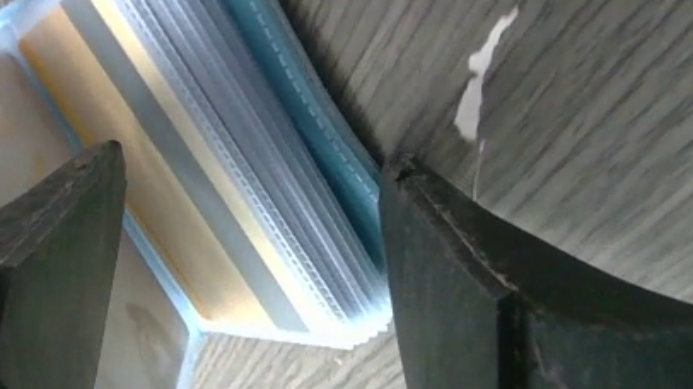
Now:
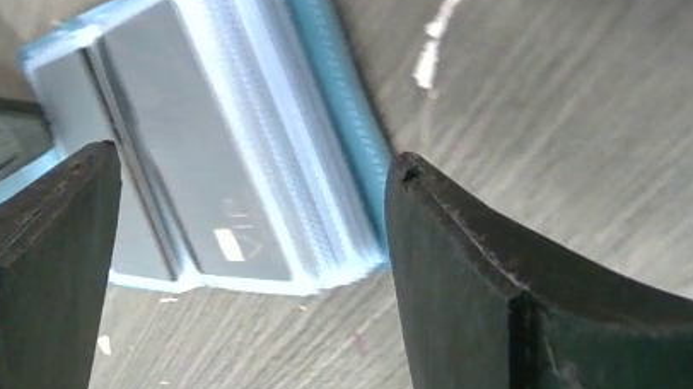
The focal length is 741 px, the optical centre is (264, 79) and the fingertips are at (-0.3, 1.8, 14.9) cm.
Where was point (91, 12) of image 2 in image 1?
[7, 8]
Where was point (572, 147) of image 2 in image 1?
out of view
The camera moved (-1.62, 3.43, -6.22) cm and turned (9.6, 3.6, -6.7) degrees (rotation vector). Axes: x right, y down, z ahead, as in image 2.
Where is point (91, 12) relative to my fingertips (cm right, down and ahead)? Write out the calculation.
Same point in image 1: (7, 8)
Lens distortion: small
With the camera's turn undone = (7, 8) rotated by (-9.6, -3.6, 6.7) degrees = (-42, 99)
Parallax in x = -42 - 91 = -133 px
Pixels from centre = -42 - 264 = -306 px
Depth = (focal length * move right - pixels from centre * move ahead) / parallax = (741 * (-1.62) - (-306) * (-6.22)) / (-133) = (-1200.42 - 1903.32) / (-133) = -3103.74 / (-133) = 23.3 cm
Right of the camera = (x - centre x) * depth / focal length = (91 - 264) * 23.3 / 741 = -5.4 cm
Down from the camera = (y - centre y) * depth / focal length = (12 - 79) * 23.3 / 741 = -2.1 cm
From the fingertips = (right, down, depth) - fingertips = (-5.4, -2.1, 23.3) - (-0.3, 1.8, 14.9) = (-5.1, -3.9, 8.4) cm
Between the fingers? no
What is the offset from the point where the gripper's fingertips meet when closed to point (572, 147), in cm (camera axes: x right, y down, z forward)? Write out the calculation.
Same point in image 1: out of view, so can't triangulate
Depth ≈ 17.5 cm
Right of the camera = (x - centre x) * depth / focal length = (572 - 264) * 17.5 / 741 = 7.3 cm
Down from the camera = (y - centre y) * depth / focal length = (147 - 79) * 17.5 / 741 = 1.6 cm
From the fingertips = (right, down, depth) - fingertips = (7.3, 1.6, 17.5) - (-0.3, 1.8, 14.9) = (7.6, -0.2, 2.6) cm
Between the fingers? no
